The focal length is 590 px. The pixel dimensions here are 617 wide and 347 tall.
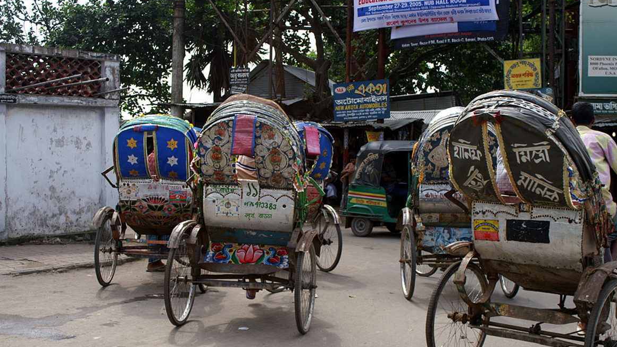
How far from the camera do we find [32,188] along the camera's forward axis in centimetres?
1026

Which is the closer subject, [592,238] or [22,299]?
[592,238]

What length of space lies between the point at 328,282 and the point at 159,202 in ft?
8.36

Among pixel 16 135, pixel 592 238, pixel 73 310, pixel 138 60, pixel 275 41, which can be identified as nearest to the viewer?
pixel 592 238

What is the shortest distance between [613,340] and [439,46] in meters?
15.0

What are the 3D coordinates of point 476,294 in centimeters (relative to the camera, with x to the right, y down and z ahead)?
(136, 97, 478)

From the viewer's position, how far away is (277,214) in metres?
5.74

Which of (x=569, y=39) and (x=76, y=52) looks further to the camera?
(x=569, y=39)

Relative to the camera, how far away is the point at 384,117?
16069 mm

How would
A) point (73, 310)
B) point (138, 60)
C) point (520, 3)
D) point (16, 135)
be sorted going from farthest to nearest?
point (138, 60) > point (520, 3) > point (16, 135) > point (73, 310)

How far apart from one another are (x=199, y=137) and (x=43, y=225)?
19.5ft

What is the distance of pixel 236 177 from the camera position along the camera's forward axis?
5.78 meters

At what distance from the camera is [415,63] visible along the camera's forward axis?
18.9 meters

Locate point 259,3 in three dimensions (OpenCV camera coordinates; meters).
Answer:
(-1.82, -6.35, 22.15)

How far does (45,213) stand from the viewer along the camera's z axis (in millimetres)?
10373

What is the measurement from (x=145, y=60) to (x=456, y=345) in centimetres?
2212

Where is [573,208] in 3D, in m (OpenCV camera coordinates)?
(1.78, 0.23, 3.97)

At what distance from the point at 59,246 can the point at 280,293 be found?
473 centimetres

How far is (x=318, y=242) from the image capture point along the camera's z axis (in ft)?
20.5

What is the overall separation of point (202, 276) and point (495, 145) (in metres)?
3.15

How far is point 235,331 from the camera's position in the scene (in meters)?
5.68

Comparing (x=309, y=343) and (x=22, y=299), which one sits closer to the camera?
(x=309, y=343)

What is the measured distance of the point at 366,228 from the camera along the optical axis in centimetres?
1337
